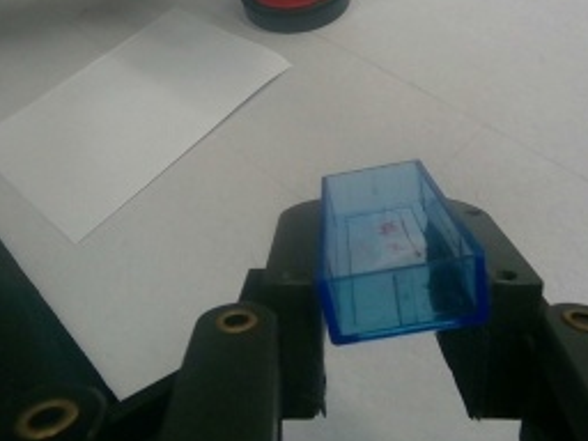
Q: Please estimate how far the surface at <189, 88> lies from the surface at <122, 331>.
(1) 2.9 cm
(2) 14.2 cm
(3) 6.5 cm
A: 2
Q: Is the camera closer to the surface at <184, 49> than to the surface at <122, 331>?
(1) Yes
(2) No
A: 2
Q: Depth order question: does the surface at <478, 150> come after the surface at <368, 24> going away from the camera?
(1) No
(2) Yes
A: 1
Q: Answer this for the image: the surface at <455, 175> closer to the camera than the surface at <189, 88>?
(1) Yes
(2) No
A: 1
Q: Estimate, in the real 3D scene, the distance from the surface at <368, 24> to the surface at <455, 175>.
(1) 18.6 cm
(2) 5.6 cm
(3) 12.4 cm
(4) 8.3 cm
A: 3
Q: Quick one: depth of the surface at <403, 145>?
(1) 46.4 cm
(2) 23.9 cm
(3) 90.1 cm
A: 2
